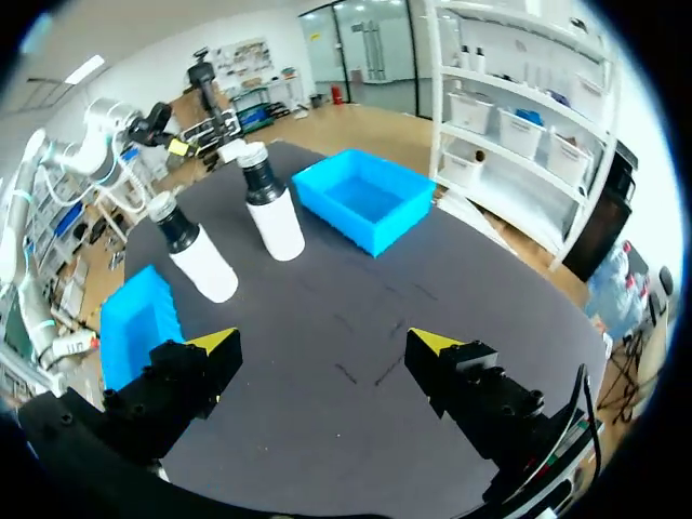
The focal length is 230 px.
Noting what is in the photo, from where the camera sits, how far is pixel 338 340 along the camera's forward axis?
11.33 inches

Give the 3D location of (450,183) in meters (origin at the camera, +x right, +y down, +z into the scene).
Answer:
(0.845, -0.502, 1.440)

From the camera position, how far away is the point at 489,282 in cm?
30.2

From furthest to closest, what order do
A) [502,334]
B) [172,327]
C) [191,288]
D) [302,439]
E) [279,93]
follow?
[279,93] > [191,288] > [172,327] > [502,334] > [302,439]

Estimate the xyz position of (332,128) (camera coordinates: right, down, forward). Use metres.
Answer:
(-0.006, -1.798, 2.951)

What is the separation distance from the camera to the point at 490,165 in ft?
4.733

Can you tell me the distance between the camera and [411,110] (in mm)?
3080

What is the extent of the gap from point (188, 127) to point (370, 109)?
10.439ft

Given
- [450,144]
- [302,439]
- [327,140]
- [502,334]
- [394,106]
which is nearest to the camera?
[302,439]

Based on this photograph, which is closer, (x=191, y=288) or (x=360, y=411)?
(x=360, y=411)

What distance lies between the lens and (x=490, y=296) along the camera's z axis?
0.943ft

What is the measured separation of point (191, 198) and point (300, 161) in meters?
0.360

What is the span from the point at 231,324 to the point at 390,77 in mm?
4132

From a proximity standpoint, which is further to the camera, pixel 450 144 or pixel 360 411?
pixel 450 144

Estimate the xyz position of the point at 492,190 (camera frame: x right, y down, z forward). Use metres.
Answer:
(1.149, -0.447, 1.312)

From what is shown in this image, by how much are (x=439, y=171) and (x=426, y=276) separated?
1.507m

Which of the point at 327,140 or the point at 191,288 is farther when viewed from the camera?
the point at 327,140

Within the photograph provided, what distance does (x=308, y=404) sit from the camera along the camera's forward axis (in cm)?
23.4

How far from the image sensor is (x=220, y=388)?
0.242 ft

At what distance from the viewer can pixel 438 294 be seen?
30.9 cm

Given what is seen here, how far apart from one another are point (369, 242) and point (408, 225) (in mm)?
87

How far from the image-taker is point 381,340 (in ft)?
0.919

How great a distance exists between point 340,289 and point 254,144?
241 millimetres
